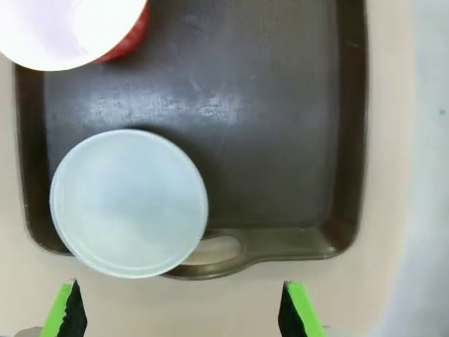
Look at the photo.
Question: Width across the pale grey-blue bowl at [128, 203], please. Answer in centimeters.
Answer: 11.7 cm.

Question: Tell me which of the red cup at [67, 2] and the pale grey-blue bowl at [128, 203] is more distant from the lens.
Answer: The pale grey-blue bowl.

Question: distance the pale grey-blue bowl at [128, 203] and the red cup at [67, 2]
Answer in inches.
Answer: 6.2 in.

